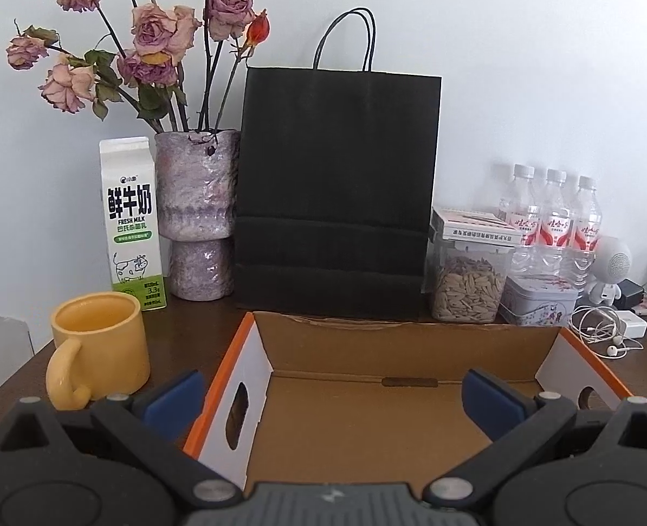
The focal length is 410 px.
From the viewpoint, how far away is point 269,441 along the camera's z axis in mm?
306

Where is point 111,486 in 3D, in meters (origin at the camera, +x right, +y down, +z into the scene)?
(-0.036, 0.037, 0.054)

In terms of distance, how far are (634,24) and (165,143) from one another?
822 mm

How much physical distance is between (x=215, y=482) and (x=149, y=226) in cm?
48.7

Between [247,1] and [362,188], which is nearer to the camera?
[247,1]

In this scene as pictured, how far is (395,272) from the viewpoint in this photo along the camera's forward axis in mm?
525

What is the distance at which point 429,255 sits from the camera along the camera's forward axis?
0.557 metres

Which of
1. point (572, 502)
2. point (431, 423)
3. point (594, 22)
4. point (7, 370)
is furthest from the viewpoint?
point (7, 370)

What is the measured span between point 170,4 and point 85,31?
0.575ft

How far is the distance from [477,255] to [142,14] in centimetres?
50.4

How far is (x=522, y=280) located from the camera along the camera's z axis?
540 mm

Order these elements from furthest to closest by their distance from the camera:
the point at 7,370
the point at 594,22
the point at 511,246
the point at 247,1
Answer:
the point at 7,370, the point at 594,22, the point at 511,246, the point at 247,1

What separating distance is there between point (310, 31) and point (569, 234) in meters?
0.514

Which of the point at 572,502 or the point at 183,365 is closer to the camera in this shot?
the point at 572,502

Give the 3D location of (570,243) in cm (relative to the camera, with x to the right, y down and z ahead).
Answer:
(39.7, -3.3, 56.7)

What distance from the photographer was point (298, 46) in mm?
549

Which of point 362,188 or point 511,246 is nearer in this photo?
point 511,246

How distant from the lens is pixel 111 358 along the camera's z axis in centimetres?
32.1

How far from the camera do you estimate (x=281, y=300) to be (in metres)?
0.550

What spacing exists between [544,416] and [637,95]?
0.755 m

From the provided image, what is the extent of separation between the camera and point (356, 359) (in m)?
0.388

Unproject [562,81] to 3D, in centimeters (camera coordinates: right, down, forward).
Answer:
(38.9, -30.2, 53.1)

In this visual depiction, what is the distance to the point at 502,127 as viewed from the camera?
0.566m
